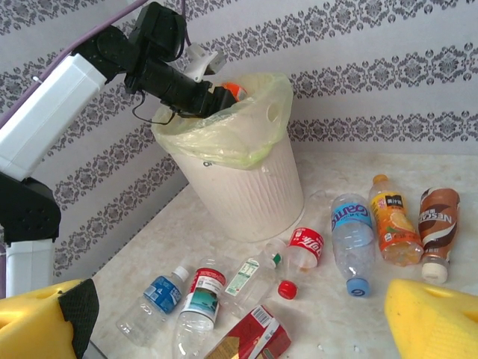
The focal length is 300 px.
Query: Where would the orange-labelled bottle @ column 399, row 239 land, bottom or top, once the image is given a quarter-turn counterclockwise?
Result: Top.
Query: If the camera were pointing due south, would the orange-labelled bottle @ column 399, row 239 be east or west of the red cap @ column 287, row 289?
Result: West.
